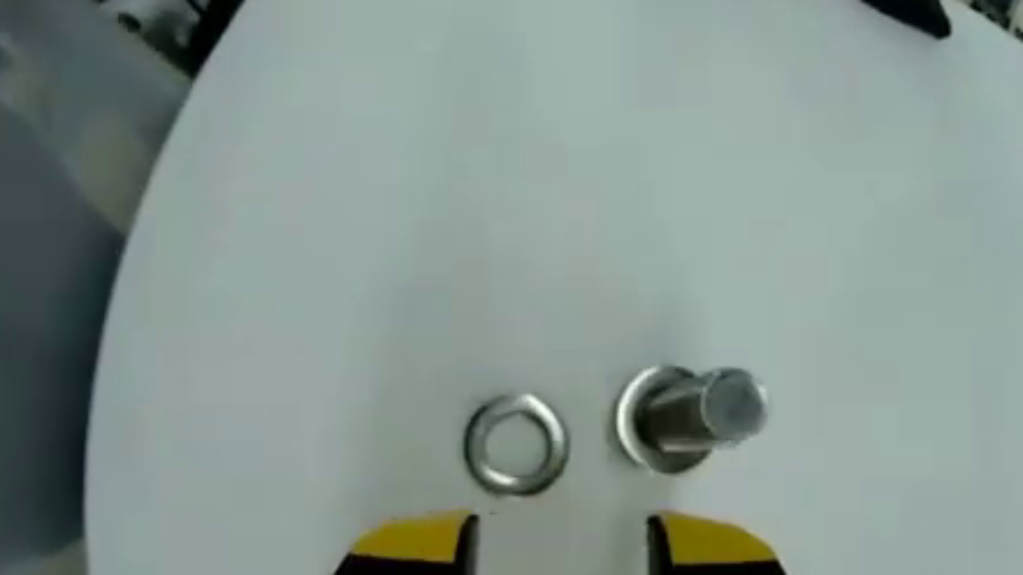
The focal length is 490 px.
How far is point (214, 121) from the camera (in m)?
0.20
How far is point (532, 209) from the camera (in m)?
0.19
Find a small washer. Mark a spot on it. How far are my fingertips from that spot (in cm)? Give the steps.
Where the fingertips would meet: pixel (559, 526), depth ≈ 12.5 cm
Small washer: pixel (530, 406), depth ≈ 16.6 cm
Forward = object depth - fingertip depth = 16.6 - 12.5 = 4.1 cm
Right of the fingertips ≈ -0.9 cm
Down from the fingertips ≈ -2.6 cm
Total distance = sqrt(forward^2 + right^2 + down^2) = sqrt(4.1^2 + (-0.9)^2 + (-2.6)^2) = 4.9 cm
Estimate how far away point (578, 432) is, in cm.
16.5
